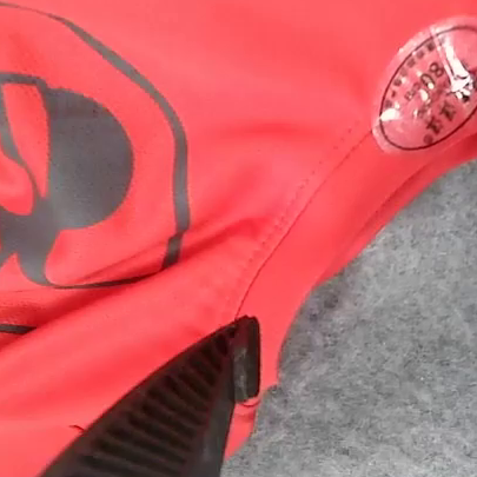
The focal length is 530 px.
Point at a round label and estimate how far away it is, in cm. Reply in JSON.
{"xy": [441, 74], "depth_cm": 13.8}
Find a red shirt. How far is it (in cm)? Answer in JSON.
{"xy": [158, 148], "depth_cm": 14.7}
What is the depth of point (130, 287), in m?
0.165
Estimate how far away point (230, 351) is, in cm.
11.6
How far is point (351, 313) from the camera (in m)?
0.179
